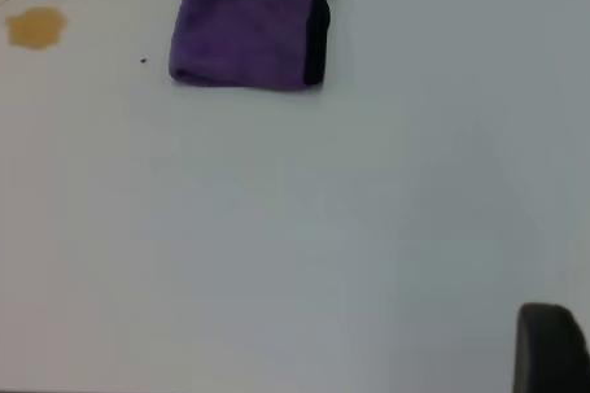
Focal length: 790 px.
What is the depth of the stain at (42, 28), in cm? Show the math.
Actual span ≈ 4.0 cm
Opposite edges: (8, 28), (62, 28)
Span in the image = 62 - 8 = 54 px
Depth = focal length * actual span / span in the image = 790 * 4.0 / 54 = 58.5 cm
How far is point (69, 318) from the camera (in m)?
0.485
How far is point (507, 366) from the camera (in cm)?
47.3
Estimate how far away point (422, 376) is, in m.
0.469
